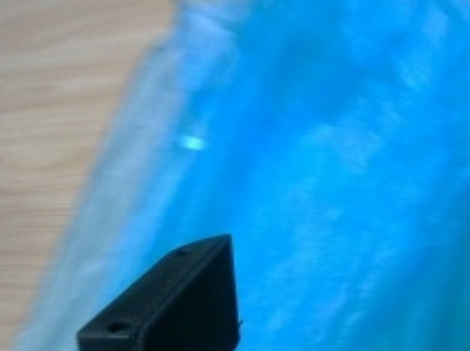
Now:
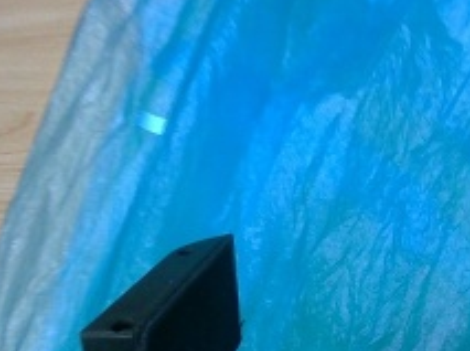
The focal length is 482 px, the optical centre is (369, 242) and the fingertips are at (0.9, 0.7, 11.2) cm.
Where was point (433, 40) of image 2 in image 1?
[393, 88]
